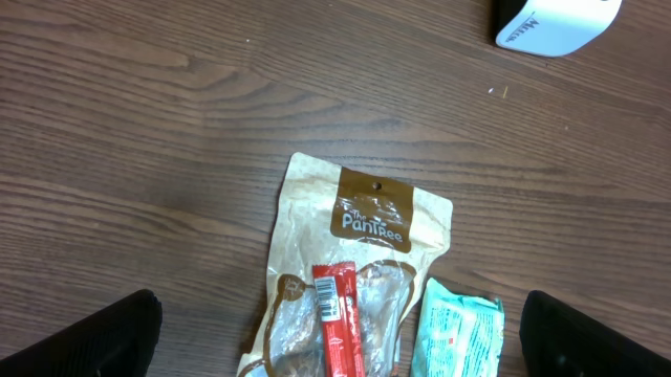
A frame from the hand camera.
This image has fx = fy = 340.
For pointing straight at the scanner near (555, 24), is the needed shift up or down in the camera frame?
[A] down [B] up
B
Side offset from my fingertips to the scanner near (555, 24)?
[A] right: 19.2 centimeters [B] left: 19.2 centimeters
A
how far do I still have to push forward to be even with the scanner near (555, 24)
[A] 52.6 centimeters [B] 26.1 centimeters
B
